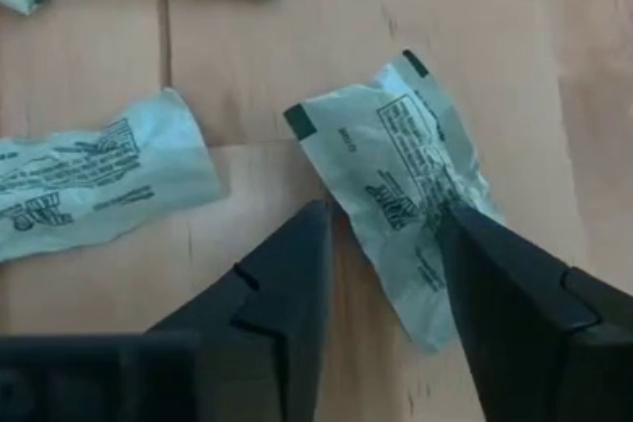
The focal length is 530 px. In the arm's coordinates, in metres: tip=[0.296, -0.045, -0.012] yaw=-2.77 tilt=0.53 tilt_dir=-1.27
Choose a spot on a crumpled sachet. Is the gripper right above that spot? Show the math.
Crumpled sachet: at (424, 281)
Where the gripper would land: (397, 230)
Error right in the picture ≈ 0.005 m
Error up in the picture ≈ -0.011 m
Picture right, in the arm's axes = (cos(yaw), sin(yaw)) = (cos(-2.77), sin(-2.77)) = (-0.932, -0.363)
Picture up, in the arm's axes = (-sin(yaw), cos(yaw)) = (0.363, -0.932)
Move = error right × picture right + error up × picture up = 0.005 × (-0.932, -0.363) + (-0.011) × (0.363, -0.932) = (-0.009, 0.008) m
New position = tip + move = (0.296, -0.045) + (-0.009, 0.008) = (0.287, -0.037) m
Length of the move = √((-0.009)² + 0.008²) = 0.012 m
Lined up (within 0.02 m)? 0.012 < 0.02, so yes
